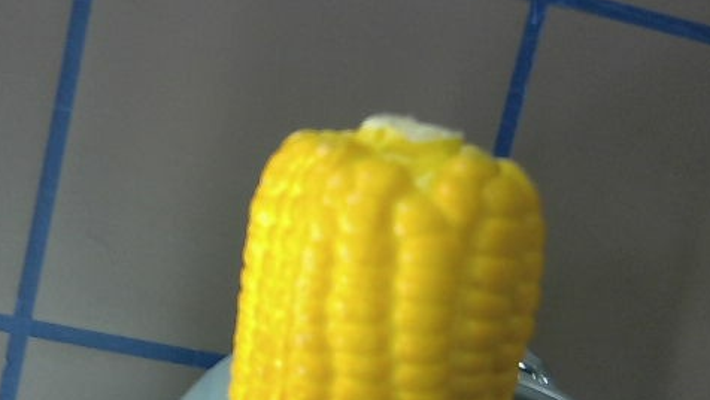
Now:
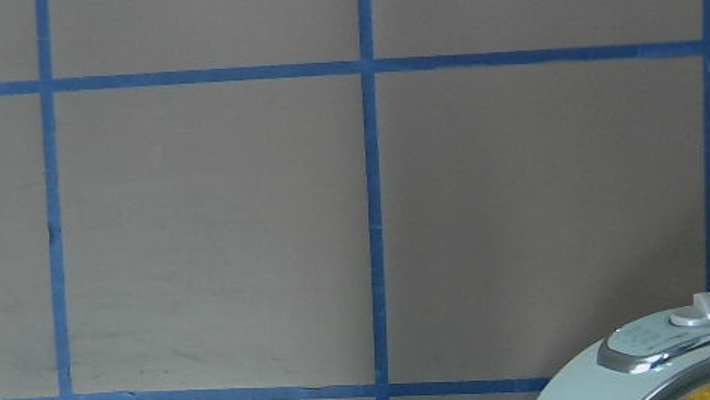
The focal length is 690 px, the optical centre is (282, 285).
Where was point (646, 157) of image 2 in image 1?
[429, 112]
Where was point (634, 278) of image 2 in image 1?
hidden
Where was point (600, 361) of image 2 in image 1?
hidden
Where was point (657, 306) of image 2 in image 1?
hidden
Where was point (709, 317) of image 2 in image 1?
hidden
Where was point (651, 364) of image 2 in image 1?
hidden
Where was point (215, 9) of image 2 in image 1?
out of view
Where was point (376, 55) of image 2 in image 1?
out of view
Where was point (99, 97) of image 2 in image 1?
out of view
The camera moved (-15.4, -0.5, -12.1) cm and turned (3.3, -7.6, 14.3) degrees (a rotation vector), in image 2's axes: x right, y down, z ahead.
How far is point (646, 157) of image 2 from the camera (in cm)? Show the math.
In image 1: (429, 112)
Lens distortion: small
With the camera's turn undone = (429, 112) rotated by (-3.3, 7.6, -14.3) degrees = (480, 105)
Disparity in x = 480 - 646 = -166 px
Pixels from centre = 480 - 282 = 198 px
Depth = (focal length * move right - pixels from centre * move ahead) / disparity = (690 * (-15.4) - 198 * (-12.1)) / (-166) = (-10626 - (-2395.8)) / (-166) = -8230.2 / (-166) = 49.6 cm
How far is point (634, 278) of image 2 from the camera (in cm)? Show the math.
In image 1: hidden, so can't triangulate
Estimated depth ≈ 49.6 cm
